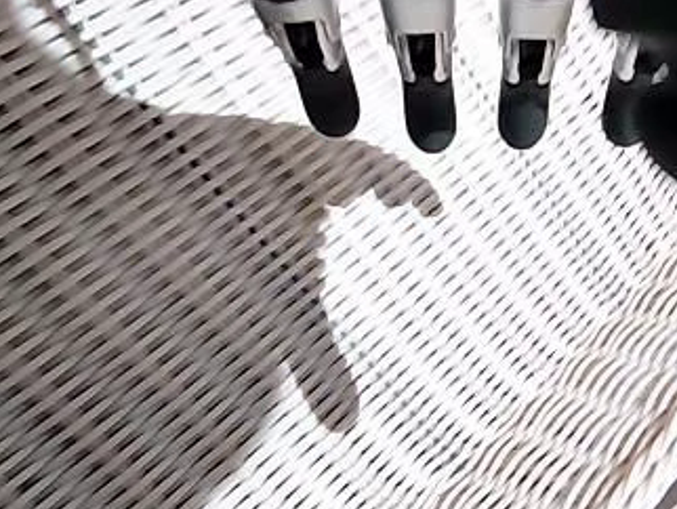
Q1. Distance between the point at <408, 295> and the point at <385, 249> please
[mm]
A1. About 18 mm

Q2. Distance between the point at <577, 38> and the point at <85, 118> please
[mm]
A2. About 181 mm

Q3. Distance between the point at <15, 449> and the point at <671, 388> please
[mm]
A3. About 209 mm

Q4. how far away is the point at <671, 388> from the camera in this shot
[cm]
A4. About 21.9 cm

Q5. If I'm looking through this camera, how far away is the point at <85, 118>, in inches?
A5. About 8.1 in

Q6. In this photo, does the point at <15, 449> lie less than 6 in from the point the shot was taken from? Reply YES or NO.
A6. NO

